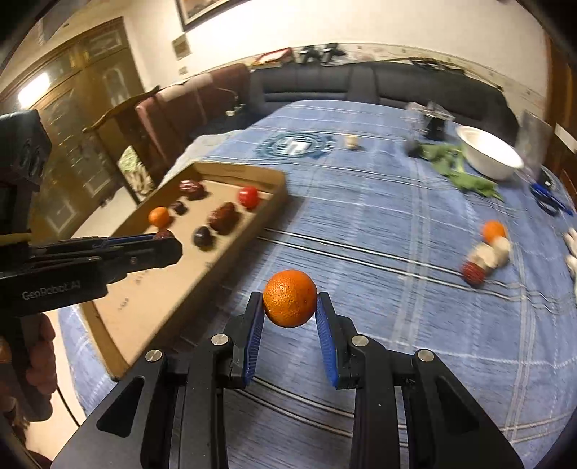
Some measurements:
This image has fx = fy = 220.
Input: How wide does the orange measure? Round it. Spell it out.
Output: three centimetres
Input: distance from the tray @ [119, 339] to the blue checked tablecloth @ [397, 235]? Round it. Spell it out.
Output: thirty-three centimetres
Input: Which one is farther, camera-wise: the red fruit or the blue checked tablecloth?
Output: the blue checked tablecloth
